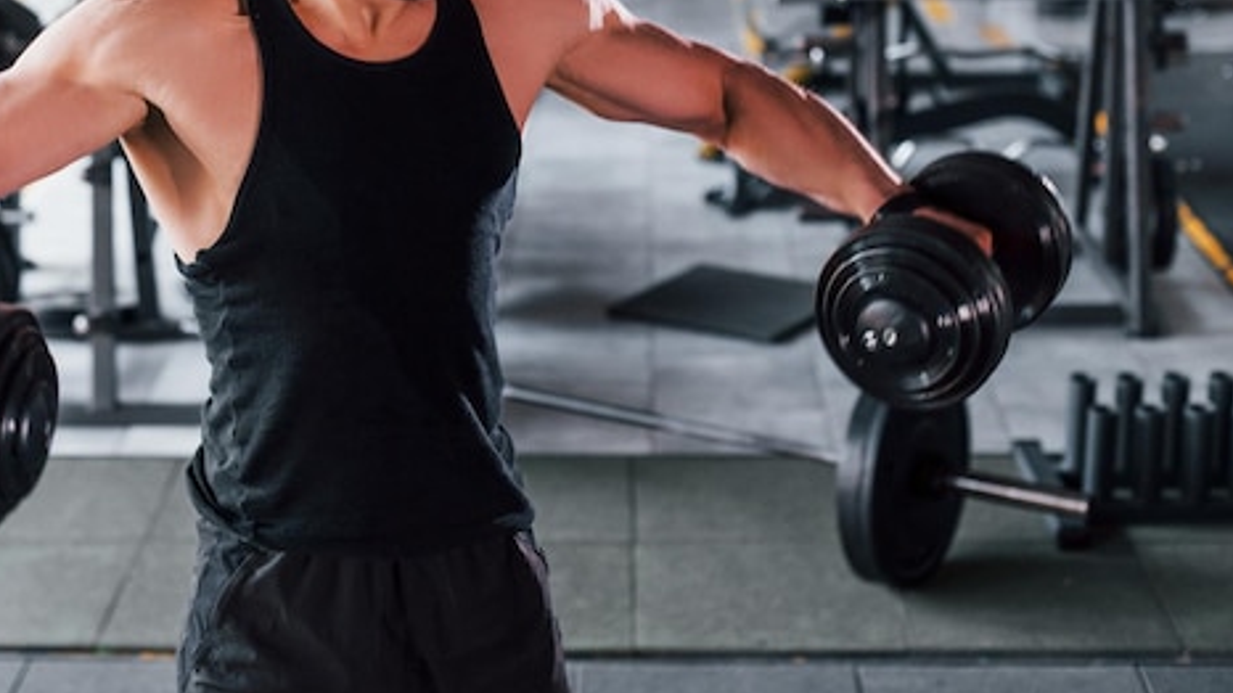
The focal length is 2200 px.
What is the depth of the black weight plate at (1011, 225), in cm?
206.2
